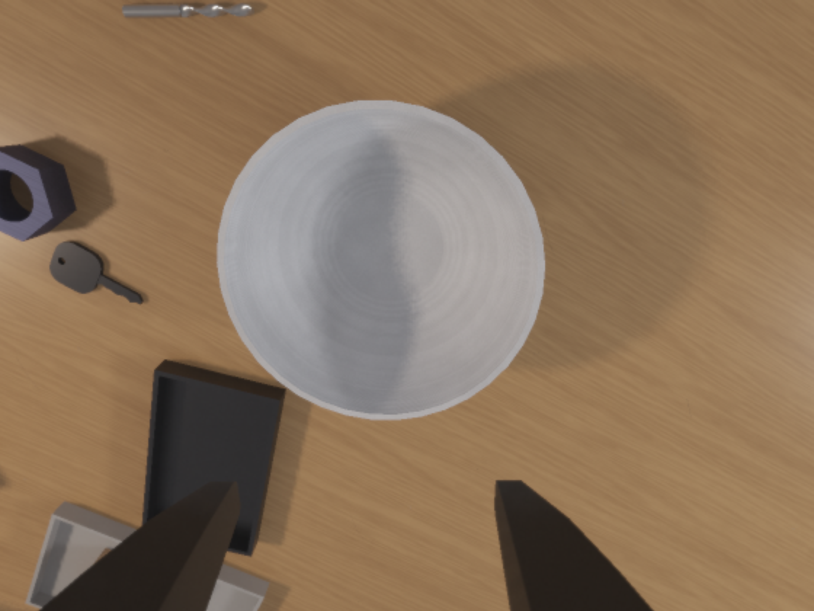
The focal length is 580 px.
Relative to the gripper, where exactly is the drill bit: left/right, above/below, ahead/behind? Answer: left 3.7 inches / up 4.1 inches / forward 8.1 inches
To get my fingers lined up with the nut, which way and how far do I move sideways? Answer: left 7.8 inches
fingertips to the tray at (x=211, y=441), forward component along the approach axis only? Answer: 8.1 inches
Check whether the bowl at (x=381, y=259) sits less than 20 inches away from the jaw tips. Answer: yes
